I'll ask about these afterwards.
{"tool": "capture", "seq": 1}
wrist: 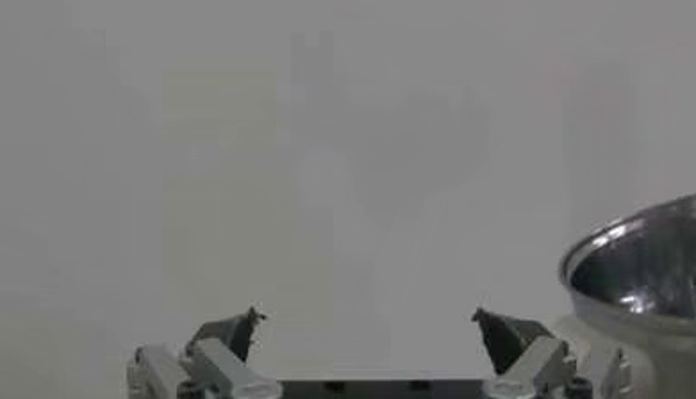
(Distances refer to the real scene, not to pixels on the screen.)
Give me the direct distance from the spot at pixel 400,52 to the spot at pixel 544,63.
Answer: Roughly 6.1 inches.
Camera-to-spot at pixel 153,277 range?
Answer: Roughly 25.5 inches.
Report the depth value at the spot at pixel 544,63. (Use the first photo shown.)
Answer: Roughly 24.8 inches.
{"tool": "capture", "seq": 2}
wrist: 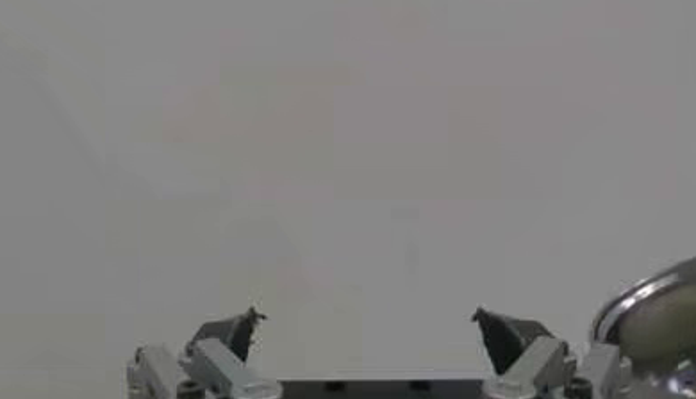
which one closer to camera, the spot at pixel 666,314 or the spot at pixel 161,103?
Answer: The spot at pixel 666,314.
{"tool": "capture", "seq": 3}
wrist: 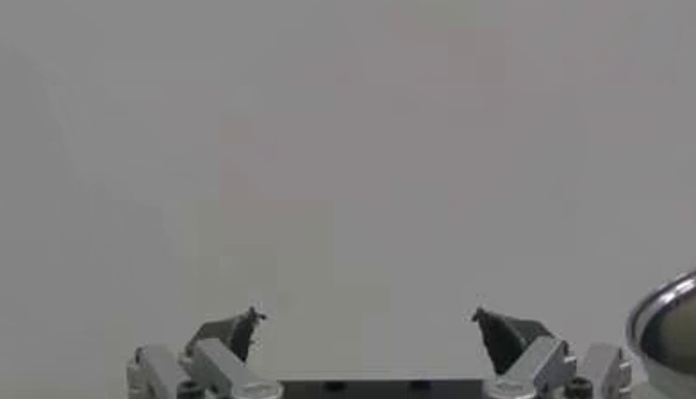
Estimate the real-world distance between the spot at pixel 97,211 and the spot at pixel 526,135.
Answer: Roughly 18.3 inches.
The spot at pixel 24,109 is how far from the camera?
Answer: Roughly 24.6 inches.
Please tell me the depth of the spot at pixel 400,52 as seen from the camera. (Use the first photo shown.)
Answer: Roughly 24.5 inches.
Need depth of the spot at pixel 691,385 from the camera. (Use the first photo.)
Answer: Roughly 11.5 inches.
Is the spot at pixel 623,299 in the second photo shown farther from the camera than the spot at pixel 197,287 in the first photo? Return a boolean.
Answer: False
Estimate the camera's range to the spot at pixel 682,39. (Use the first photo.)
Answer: Roughly 24.9 inches.
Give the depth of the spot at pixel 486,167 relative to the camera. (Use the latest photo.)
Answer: Roughly 24.3 inches.
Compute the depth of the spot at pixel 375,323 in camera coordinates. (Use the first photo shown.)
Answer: Roughly 26.2 inches.
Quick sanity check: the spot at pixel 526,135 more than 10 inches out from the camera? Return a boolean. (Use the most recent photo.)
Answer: True
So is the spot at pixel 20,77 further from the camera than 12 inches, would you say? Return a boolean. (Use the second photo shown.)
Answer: True
